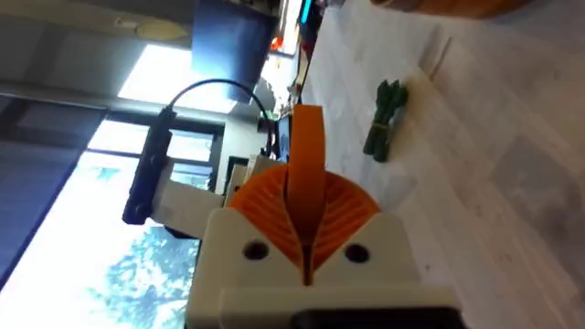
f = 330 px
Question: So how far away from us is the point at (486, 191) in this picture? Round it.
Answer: 26 cm

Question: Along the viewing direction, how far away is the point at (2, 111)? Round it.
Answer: 281 cm

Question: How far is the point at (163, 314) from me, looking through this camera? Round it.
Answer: 214 cm

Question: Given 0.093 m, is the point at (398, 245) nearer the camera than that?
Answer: no

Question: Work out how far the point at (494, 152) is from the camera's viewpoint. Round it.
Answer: 26 cm

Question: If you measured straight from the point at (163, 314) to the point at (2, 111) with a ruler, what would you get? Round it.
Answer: 225 cm

